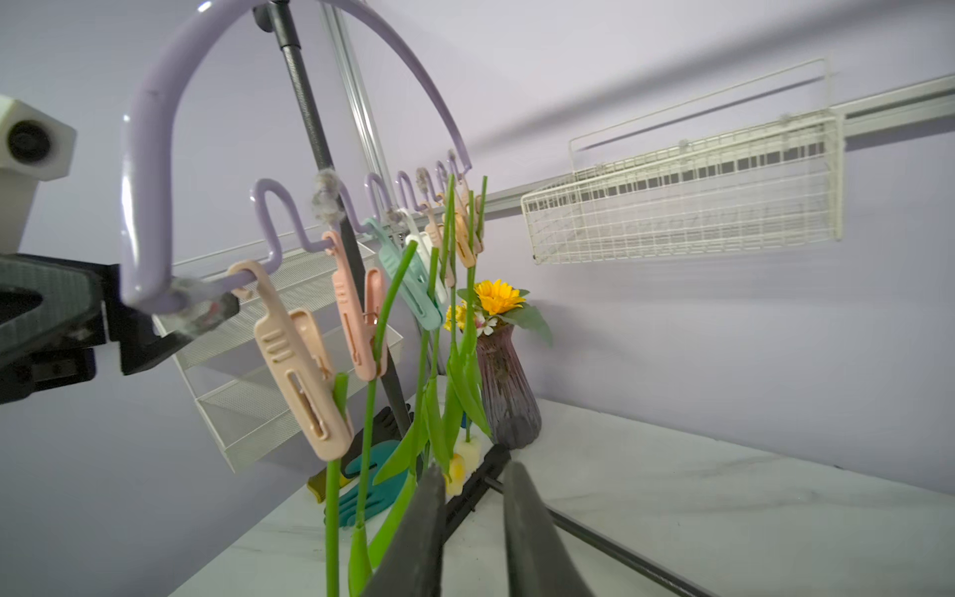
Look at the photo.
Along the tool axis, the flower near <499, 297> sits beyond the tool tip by 37 cm.
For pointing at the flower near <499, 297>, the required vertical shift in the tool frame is down.
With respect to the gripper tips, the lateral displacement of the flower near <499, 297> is 4 cm right.
